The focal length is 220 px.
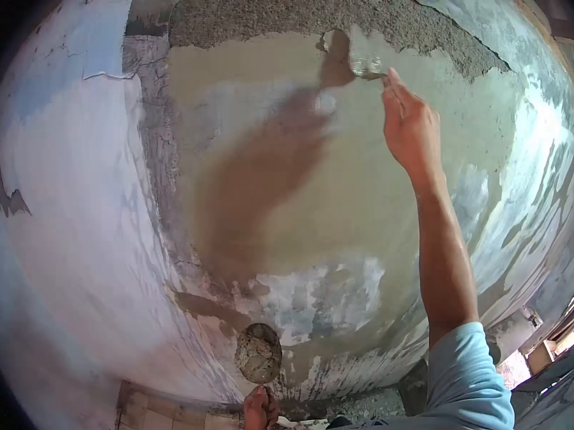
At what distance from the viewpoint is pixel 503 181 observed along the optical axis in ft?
1.418

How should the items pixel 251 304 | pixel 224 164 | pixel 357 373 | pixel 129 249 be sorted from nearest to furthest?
pixel 224 164, pixel 129 249, pixel 251 304, pixel 357 373

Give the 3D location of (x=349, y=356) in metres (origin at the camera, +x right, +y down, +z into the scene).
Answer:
(0.295, 0.699, 0.888)

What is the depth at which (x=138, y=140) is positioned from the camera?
34.2 centimetres

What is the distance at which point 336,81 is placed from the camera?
1.060ft

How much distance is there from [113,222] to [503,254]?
146.9 centimetres

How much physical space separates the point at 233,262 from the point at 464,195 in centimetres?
64.0

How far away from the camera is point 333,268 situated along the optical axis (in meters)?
0.560

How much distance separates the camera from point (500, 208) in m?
0.491

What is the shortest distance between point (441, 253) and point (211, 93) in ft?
1.412

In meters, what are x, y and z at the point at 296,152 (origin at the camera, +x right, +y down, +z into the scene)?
(0.015, -0.113, 0.391)

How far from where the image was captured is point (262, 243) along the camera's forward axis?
0.499m

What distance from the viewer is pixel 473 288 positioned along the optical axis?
0.223 metres

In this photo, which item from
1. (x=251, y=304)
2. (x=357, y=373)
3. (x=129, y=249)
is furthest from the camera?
(x=357, y=373)

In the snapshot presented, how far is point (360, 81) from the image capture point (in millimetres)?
322

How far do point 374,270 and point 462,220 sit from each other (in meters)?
0.318

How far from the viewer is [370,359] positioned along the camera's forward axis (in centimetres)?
95.2

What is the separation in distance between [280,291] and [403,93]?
1.796 ft

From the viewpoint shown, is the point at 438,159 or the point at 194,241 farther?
the point at 194,241

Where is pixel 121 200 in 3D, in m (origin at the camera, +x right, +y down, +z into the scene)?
(-0.388, -0.039, 0.407)

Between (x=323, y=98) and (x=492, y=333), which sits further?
(x=492, y=333)

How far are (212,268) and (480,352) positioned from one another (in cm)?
58.0

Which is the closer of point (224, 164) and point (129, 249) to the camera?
point (224, 164)
